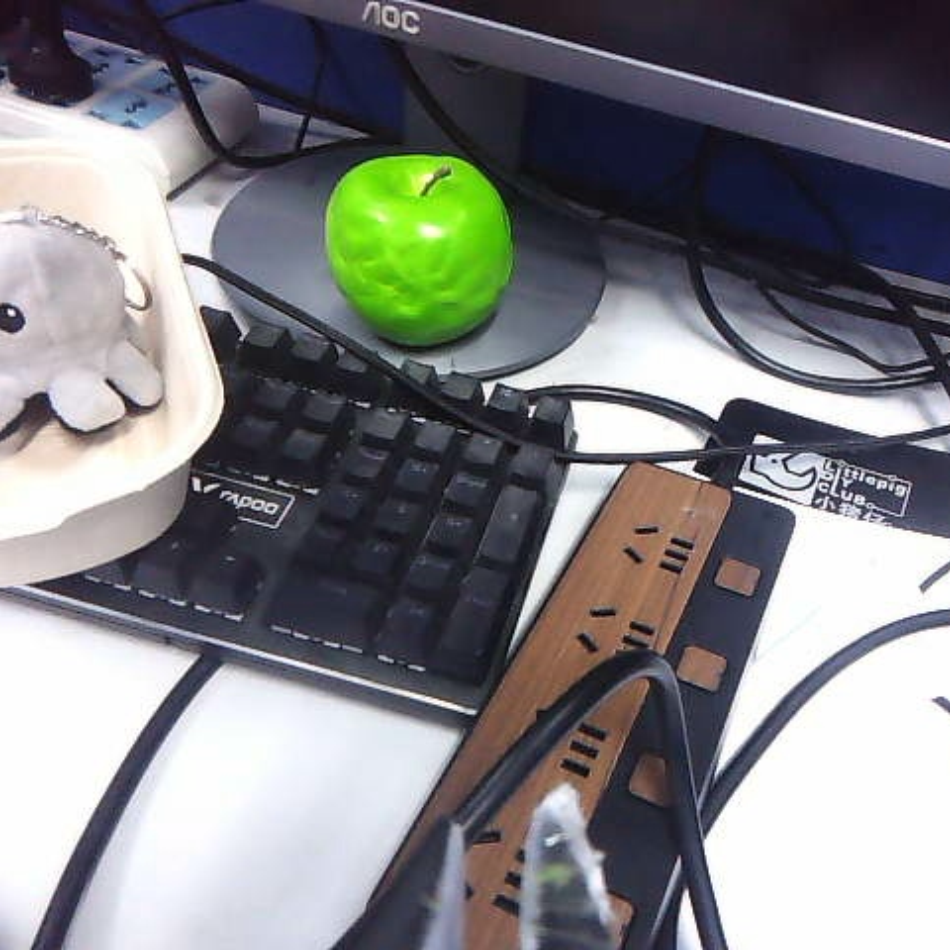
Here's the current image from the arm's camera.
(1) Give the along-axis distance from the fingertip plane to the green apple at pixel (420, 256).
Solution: 11.5 in.
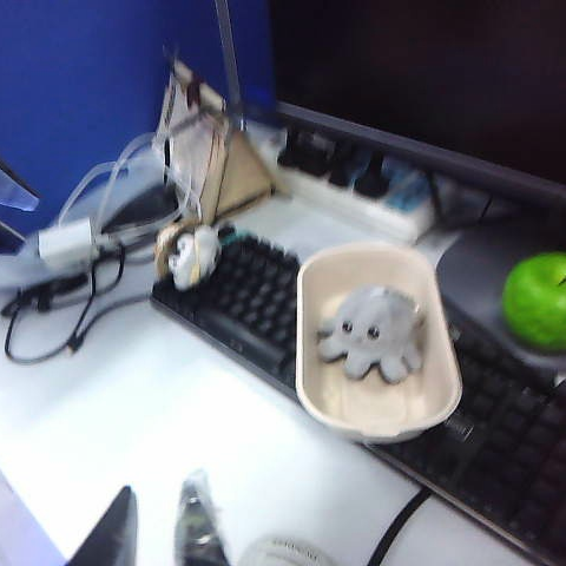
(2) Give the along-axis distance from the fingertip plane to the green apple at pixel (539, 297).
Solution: 12.0 in.
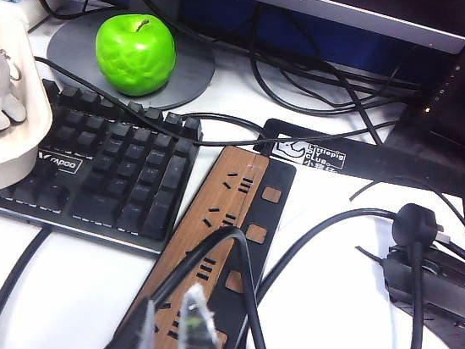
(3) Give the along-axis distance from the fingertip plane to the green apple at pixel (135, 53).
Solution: 11.5 in.
